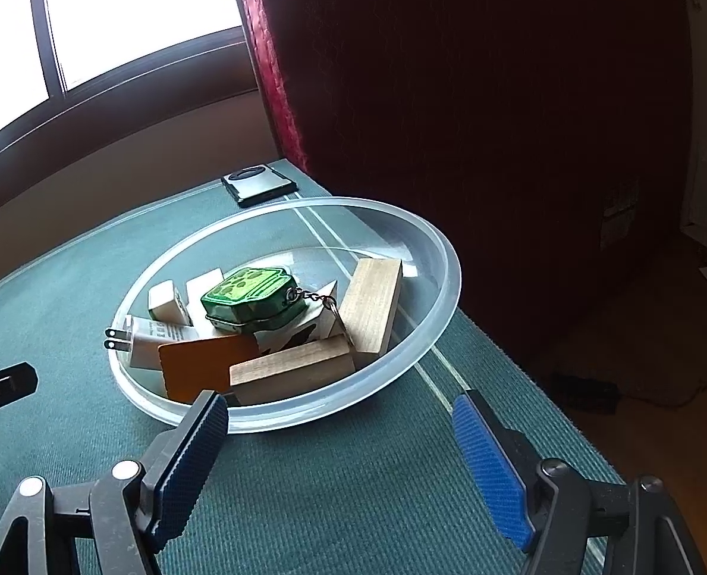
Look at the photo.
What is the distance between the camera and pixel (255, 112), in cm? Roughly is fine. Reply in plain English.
The distance between the lens and pixel (255, 112) is 67 centimeters.

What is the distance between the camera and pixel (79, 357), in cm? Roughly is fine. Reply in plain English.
The distance between the lens and pixel (79, 357) is 23 centimeters.

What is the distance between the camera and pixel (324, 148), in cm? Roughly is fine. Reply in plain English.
The distance between the lens and pixel (324, 148) is 51 centimeters.

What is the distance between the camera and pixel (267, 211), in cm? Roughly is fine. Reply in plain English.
The distance between the lens and pixel (267, 211) is 31 centimeters.

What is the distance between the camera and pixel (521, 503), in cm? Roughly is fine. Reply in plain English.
The distance between the lens and pixel (521, 503) is 6 centimeters.

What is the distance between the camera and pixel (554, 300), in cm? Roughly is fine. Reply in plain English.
The distance between the lens and pixel (554, 300) is 88 centimeters.

